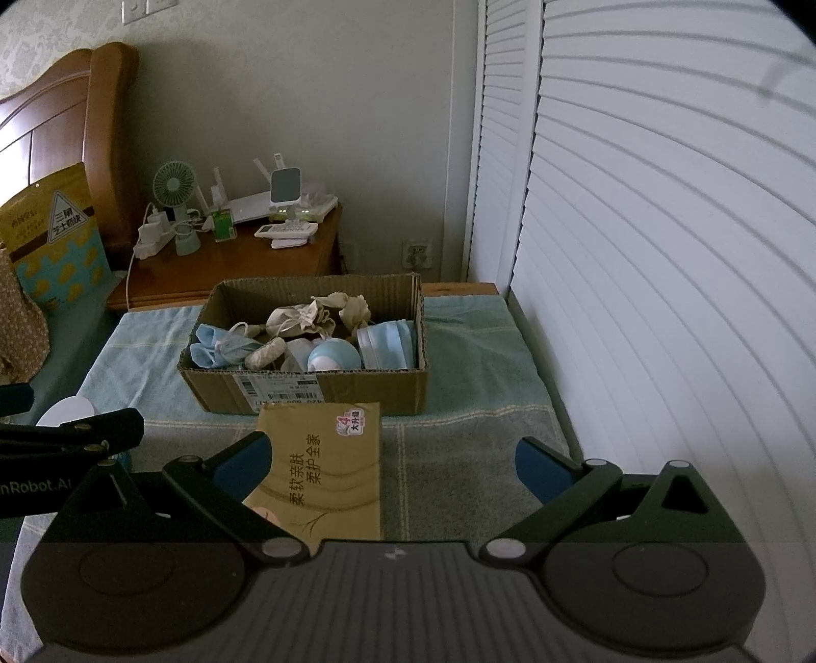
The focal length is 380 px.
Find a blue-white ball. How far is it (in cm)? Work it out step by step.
Pixel: (334, 357)
Edge pixels: (309, 355), (358, 353)
Apparent span = sqrt((358 - 309)^2 + (355 - 353)^2) = 49 px
True span ≈ 4.4 cm
Depth = focal length * true span / apparent span = 380 * 4.4 / 49 = 34.1 cm
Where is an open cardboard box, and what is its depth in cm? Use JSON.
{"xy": [306, 392], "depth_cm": 32.6}
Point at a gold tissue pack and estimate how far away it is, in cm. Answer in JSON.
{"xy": [327, 469], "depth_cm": 24.5}
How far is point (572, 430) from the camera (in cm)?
34.6
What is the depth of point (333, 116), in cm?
79.4
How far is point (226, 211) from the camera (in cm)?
74.0
